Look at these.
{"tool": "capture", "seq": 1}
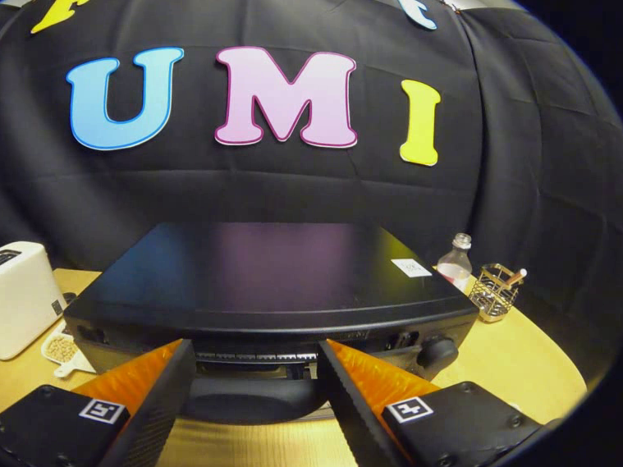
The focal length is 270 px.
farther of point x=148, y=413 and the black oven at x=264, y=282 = black oven at x=264, y=282
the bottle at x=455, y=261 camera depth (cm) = 40
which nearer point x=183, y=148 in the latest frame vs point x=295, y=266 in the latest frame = point x=295, y=266 in the latest frame
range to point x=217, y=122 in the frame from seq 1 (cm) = 57
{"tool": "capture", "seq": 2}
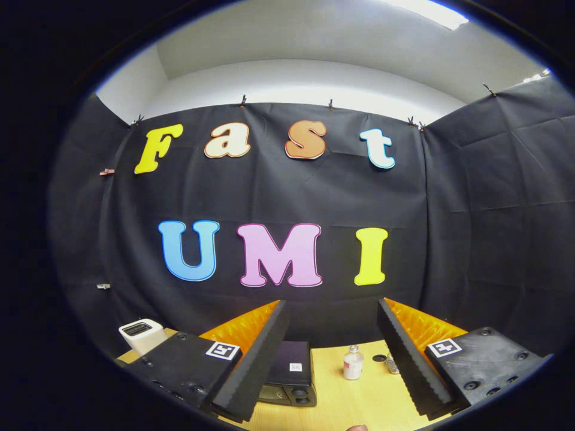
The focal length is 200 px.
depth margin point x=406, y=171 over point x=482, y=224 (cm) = 35
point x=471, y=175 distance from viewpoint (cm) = 62
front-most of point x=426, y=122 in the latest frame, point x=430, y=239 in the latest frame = point x=430, y=239 in the latest frame
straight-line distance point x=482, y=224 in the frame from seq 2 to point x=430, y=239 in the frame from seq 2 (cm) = 30
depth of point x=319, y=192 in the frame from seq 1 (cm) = 70
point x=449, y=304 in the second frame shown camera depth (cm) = 62
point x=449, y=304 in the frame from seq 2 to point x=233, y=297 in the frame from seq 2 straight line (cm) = 105
